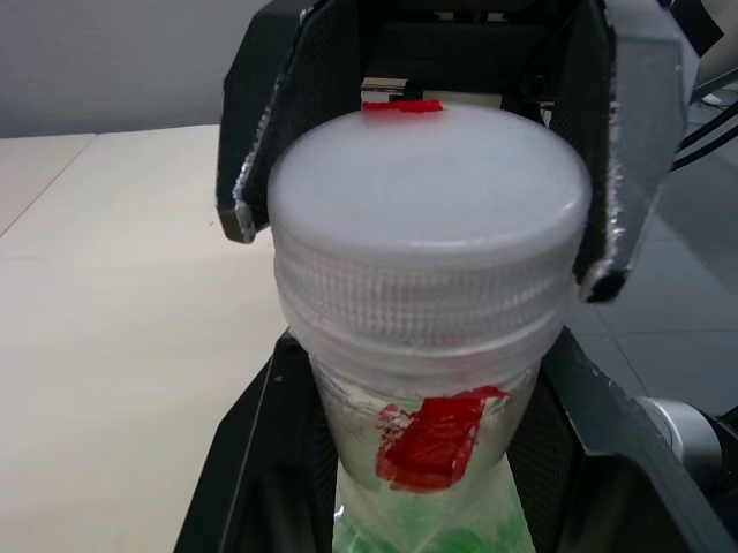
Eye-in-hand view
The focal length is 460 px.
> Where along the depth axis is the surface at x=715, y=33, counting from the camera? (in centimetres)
The camera is 19.9 centimetres from the surface at x=715, y=33.
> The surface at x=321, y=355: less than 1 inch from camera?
Nope
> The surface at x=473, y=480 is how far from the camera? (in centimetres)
I'd say 6.8 centimetres.
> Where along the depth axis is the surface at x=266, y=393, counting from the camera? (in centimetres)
Looks like 6.5 centimetres.
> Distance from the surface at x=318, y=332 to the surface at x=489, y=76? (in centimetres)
About 7.4 centimetres, straight-line.
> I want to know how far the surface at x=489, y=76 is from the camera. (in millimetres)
About 99 millimetres.
